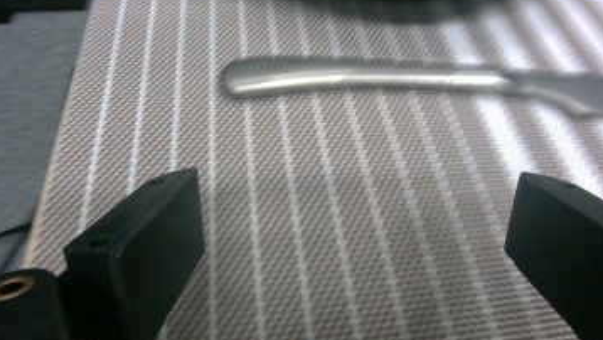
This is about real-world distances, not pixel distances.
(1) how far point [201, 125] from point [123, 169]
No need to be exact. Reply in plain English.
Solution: Somewhere around 0.03 metres.
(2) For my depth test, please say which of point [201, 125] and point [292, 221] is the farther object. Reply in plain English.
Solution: Point [201, 125], it's more distant.
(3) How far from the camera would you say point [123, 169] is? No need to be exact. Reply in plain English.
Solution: Somewhere near 0.13 metres.
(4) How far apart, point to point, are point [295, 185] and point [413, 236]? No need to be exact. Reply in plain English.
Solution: approx 0.04 metres
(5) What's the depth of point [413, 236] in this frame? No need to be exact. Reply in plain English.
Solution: Looks like 0.12 metres.
